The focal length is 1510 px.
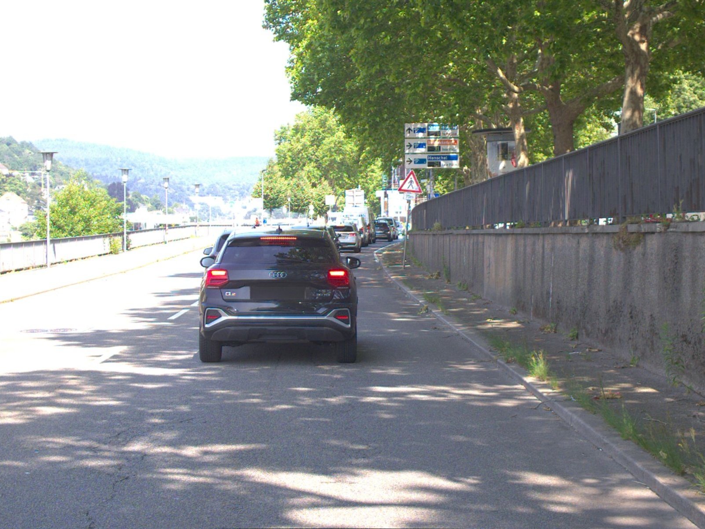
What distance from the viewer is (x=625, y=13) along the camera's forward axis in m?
34.5

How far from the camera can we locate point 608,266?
58.3 ft

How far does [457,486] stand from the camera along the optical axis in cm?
905

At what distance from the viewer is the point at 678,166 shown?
48.6 feet

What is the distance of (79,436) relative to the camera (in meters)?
11.0

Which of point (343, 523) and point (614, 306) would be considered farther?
point (614, 306)

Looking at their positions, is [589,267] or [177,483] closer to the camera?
[177,483]

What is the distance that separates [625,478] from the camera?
30.9 feet

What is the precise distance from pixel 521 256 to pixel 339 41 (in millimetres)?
26526

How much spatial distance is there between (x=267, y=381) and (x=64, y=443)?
446cm

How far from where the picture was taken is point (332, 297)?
16373mm

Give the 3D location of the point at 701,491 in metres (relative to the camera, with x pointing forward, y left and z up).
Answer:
(8.40, -1.93, -1.25)

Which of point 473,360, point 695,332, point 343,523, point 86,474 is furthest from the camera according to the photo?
point 473,360

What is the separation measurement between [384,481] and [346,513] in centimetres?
99

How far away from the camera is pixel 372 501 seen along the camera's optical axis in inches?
336

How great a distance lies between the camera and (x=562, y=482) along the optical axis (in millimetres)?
9325

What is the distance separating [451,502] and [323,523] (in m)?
0.97

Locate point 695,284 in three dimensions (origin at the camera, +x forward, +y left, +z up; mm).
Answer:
(13353, -3023, -177)

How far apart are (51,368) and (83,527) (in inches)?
346

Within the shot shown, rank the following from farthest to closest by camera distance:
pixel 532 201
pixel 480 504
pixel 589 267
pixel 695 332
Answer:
pixel 532 201 > pixel 589 267 > pixel 695 332 > pixel 480 504

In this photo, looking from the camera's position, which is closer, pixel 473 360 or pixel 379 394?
pixel 379 394

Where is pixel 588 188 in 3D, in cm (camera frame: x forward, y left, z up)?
(2028, -316, 101)

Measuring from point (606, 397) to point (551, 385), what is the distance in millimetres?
1237
